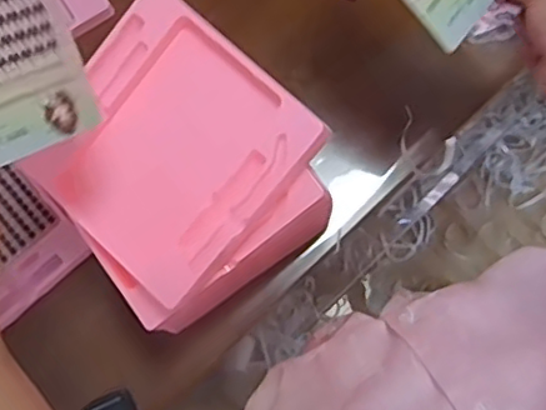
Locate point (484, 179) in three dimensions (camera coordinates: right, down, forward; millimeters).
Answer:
(462, -56, 1542)

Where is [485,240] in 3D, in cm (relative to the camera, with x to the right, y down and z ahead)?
(45.9, 7.7, 151.9)

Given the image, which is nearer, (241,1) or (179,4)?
(179,4)

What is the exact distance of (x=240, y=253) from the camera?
582 millimetres

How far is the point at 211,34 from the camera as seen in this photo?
569 millimetres

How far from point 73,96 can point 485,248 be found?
1.188m

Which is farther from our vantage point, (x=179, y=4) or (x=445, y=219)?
(x=445, y=219)

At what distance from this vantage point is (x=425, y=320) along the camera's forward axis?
40.0 cm

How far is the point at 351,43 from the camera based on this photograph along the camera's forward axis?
0.770 metres

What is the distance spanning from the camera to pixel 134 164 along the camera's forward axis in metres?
0.590

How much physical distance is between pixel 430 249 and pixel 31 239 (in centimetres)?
96.9

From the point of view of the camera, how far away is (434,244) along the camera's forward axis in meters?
1.506

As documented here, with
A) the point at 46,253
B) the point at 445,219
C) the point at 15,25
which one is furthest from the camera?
the point at 445,219

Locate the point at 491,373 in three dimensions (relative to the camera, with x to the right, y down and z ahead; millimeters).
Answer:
(107, 82, 341)

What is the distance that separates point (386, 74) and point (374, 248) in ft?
2.509

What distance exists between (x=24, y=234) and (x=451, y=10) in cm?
46.9

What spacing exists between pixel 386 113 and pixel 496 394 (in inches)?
18.94

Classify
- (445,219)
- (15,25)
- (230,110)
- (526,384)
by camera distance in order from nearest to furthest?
(526,384) → (15,25) → (230,110) → (445,219)

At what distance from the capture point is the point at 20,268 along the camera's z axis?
27.99 inches

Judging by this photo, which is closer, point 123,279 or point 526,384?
point 526,384

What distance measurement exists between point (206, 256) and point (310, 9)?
34.0 centimetres

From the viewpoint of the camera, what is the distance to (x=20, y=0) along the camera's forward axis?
455 mm

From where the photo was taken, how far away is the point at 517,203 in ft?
5.077
